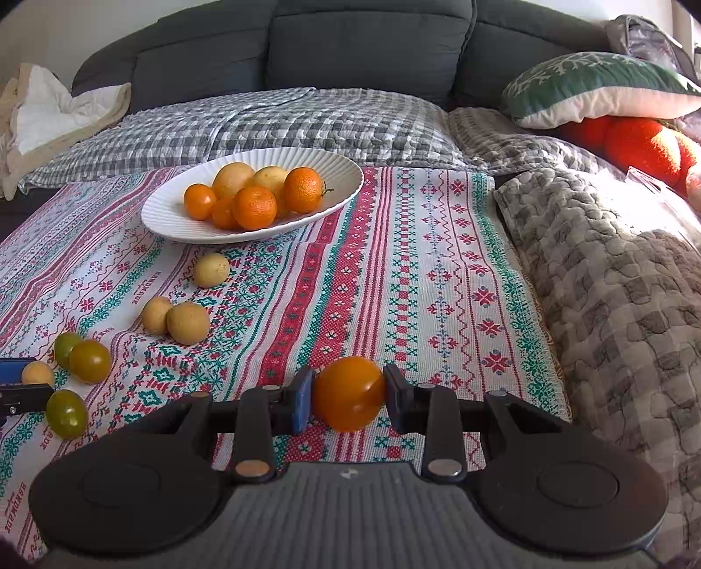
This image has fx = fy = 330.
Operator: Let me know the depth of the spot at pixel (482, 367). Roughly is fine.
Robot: About 17 centimetres
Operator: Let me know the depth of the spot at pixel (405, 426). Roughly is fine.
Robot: About 10 centimetres
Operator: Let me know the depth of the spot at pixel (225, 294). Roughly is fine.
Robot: About 22 centimetres
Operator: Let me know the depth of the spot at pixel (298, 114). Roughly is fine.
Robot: About 44 centimetres
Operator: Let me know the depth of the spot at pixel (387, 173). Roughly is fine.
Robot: About 34 centimetres
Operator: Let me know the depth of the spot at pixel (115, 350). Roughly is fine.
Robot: About 18 centimetres
